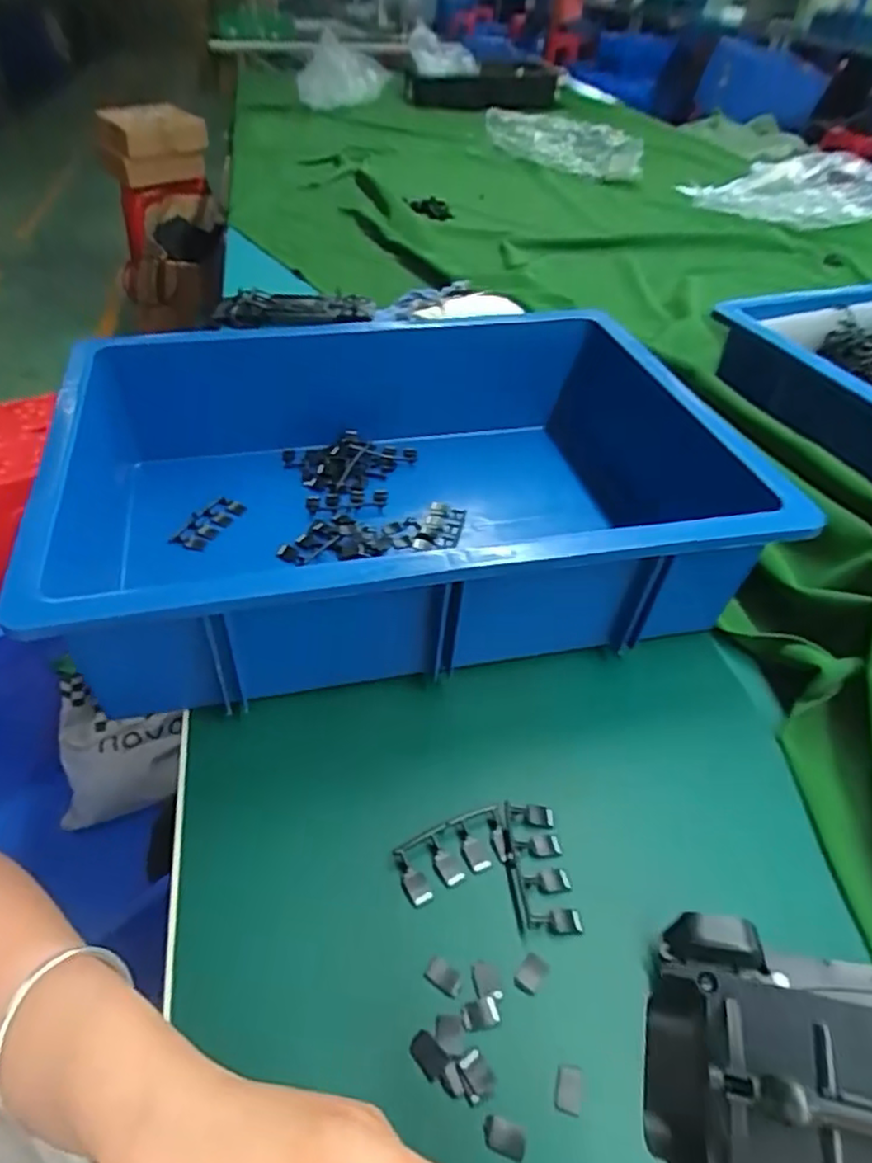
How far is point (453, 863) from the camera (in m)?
0.344
